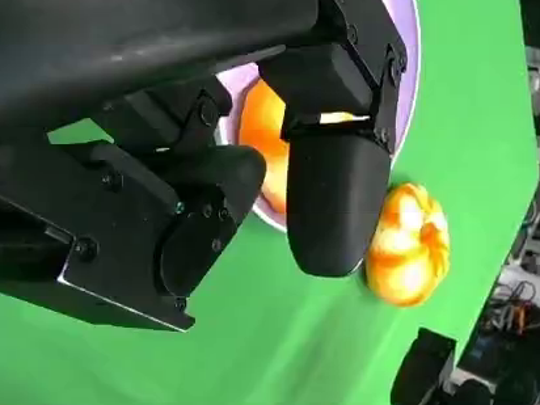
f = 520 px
(1) Compute the norm of the vector from the surface at x=522, y=258 to the plated bread at x=262, y=136. Use millimetres.
Solution: 3502 mm
(2) Could you check which is nearer to the camera, the plated bread at x=262, y=136 or the table bun at x=406, y=244?
Solution: The plated bread
(3) Estimate the true distance between the table bun at x=406, y=244 and the surface at x=268, y=261. Use millimetres.
Solution: 134 mm
(4) Give me the direct distance from the surface at x=458, y=45 to the surface at x=289, y=317. Use millimetres.
Solution: 306 mm
(5) The surface at x=268, y=261 or the surface at x=522, y=258: which one is nearer the camera?
Solution: The surface at x=268, y=261
(6) What is the range offset of the surface at x=289, y=317 behind the surface at x=7, y=378? Use millimetres.
Solution: 138 mm
